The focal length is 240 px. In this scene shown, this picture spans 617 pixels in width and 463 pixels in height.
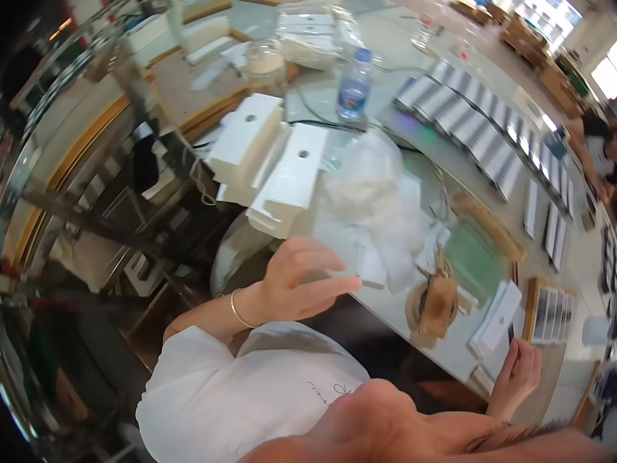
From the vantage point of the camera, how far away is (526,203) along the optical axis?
311 millimetres

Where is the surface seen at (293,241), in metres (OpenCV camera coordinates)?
(-0.015, 0.010, 0.244)

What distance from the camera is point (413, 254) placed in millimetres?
383

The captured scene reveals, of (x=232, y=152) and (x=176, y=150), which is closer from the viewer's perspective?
(x=232, y=152)

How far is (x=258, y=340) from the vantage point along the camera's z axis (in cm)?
48.4

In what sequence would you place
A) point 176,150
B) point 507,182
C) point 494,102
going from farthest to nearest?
point 176,150
point 494,102
point 507,182

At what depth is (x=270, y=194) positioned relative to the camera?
352 mm

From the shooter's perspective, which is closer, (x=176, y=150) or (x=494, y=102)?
(x=494, y=102)

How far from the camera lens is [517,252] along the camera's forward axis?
0.342 meters

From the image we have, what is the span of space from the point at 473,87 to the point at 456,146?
8.83 inches

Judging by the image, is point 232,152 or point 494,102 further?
point 494,102

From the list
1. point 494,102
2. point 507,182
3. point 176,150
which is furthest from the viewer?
point 176,150

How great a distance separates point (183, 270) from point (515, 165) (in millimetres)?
1246

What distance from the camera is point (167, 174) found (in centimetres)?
50.1

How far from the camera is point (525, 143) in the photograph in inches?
13.54

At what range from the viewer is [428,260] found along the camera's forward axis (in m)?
0.395

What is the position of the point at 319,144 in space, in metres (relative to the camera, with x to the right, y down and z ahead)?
(0.016, -0.138, 0.361)

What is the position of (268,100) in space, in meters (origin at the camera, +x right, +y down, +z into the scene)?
(-0.071, -0.223, 0.358)

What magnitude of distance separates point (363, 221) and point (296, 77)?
403 mm

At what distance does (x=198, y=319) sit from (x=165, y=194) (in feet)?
1.276

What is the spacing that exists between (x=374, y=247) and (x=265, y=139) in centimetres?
25.9

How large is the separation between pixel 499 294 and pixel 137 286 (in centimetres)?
113.6

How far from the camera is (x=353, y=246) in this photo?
1.325 ft
